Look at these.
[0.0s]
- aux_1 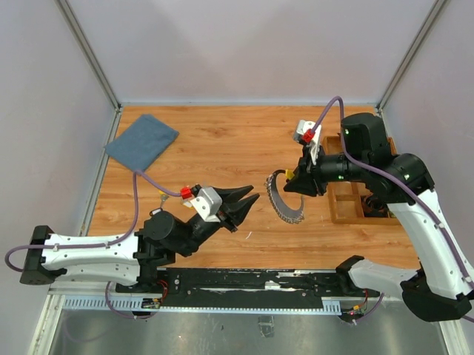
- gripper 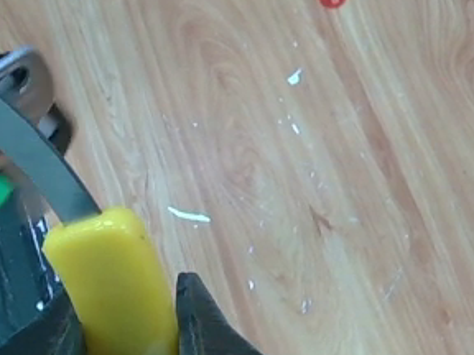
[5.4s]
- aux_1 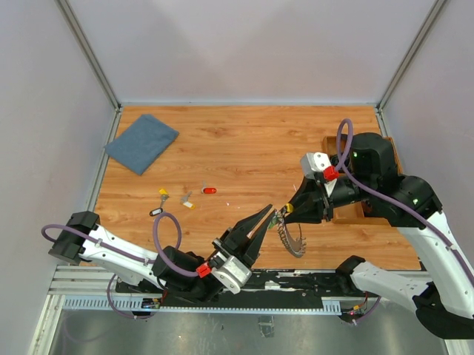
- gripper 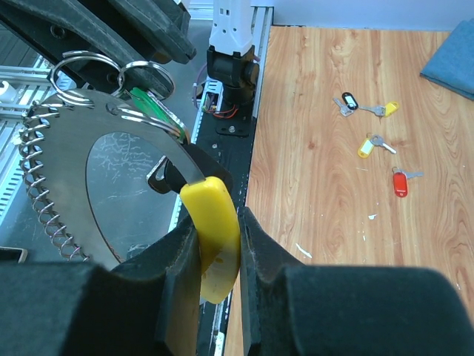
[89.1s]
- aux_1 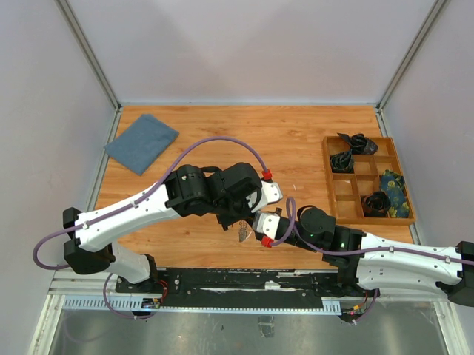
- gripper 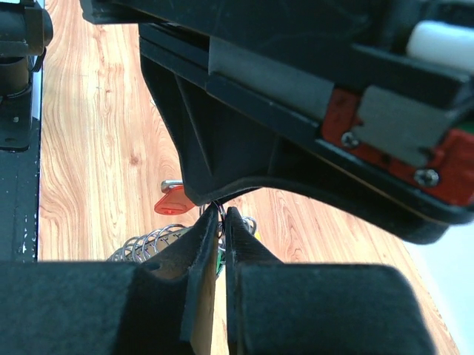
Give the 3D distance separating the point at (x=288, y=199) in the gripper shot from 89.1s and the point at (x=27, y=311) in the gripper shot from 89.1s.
52.9 centimetres.
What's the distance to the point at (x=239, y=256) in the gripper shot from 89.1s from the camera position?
8.2 centimetres.
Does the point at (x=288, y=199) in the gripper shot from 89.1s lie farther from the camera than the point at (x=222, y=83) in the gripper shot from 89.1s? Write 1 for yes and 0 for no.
1
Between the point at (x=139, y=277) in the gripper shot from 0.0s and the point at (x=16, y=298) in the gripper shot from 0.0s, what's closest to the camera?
The point at (x=139, y=277) in the gripper shot from 0.0s.
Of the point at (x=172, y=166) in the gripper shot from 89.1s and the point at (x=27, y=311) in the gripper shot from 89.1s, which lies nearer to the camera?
The point at (x=27, y=311) in the gripper shot from 89.1s.
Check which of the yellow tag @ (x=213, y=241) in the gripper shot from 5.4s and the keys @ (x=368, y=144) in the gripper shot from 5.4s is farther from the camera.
The keys.
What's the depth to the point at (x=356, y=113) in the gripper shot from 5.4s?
60.1 centimetres.
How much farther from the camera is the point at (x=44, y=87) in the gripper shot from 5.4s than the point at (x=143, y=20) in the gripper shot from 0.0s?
17.5 centimetres.
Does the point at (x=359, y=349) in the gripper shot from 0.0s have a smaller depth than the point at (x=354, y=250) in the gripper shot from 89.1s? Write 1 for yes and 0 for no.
1
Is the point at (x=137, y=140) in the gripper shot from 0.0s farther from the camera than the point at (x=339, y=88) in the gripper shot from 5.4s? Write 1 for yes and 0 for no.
0
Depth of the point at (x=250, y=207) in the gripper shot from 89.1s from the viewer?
48.6 centimetres.
